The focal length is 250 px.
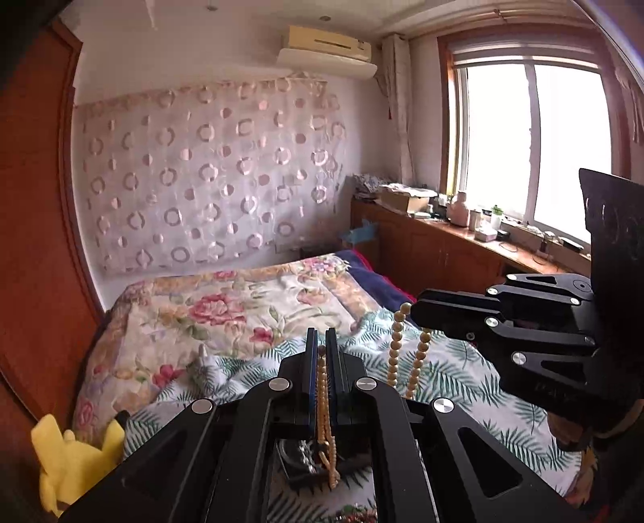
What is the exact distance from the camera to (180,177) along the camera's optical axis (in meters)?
1.56

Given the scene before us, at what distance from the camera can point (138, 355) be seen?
26.98 inches

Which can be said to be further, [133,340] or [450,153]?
[450,153]

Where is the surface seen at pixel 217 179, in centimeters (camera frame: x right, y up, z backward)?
(-81.0, 73.5, -170.9)

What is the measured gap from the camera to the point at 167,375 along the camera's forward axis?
660 mm

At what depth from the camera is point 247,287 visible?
4.106ft

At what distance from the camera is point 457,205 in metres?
1.49

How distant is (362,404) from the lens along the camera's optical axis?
7.2cm

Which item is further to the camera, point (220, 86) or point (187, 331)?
point (220, 86)

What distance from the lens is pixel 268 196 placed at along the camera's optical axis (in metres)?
1.95

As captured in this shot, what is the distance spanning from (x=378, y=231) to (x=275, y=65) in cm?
168.0

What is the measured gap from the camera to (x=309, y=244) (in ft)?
7.40

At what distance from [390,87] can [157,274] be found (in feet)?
8.61

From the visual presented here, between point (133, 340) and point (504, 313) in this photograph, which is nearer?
point (504, 313)

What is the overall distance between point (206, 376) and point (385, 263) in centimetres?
165.3

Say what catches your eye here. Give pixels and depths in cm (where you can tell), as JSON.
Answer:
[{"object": "wooden cabinet", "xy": [443, 250], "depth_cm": 144.7}, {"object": "red bead bracelet", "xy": [354, 517]}, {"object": "long pearl necklace", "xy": [323, 406]}, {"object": "yellow plush toy", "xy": [69, 459]}, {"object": "black jewelry box", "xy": [298, 463], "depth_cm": 23.4}]

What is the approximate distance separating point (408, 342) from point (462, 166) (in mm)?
1858

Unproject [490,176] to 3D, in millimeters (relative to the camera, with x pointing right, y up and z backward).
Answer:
(1290, 745, -1469)
